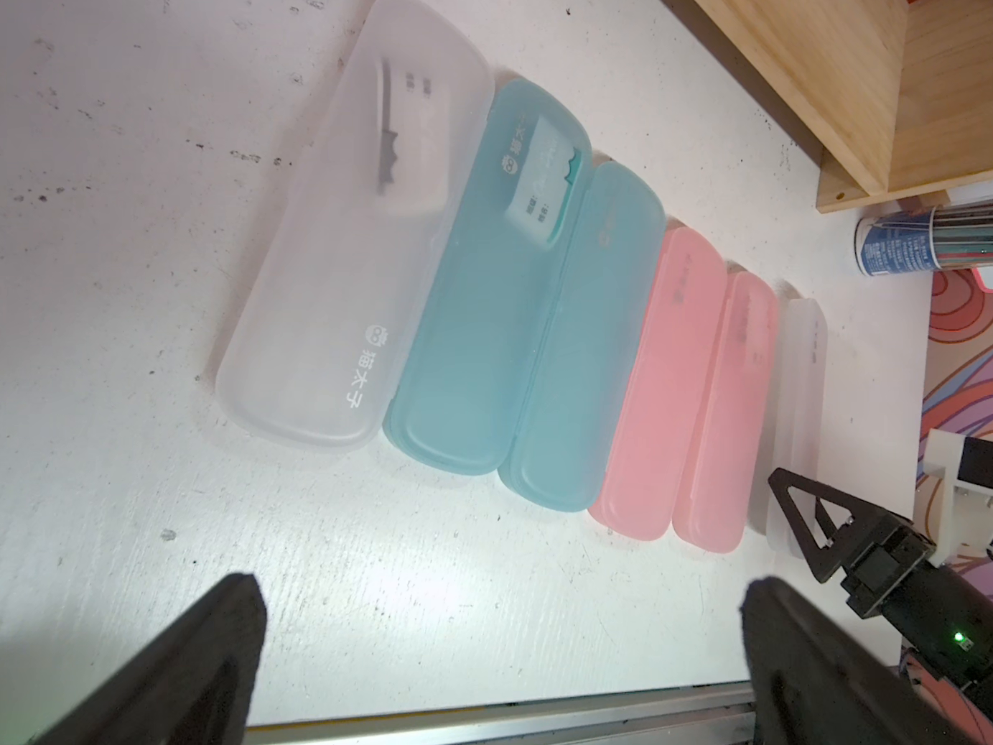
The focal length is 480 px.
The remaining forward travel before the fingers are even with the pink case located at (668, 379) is 250 mm.
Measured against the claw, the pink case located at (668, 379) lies right.
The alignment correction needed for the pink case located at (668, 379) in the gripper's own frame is 116 mm right and 108 mm down.
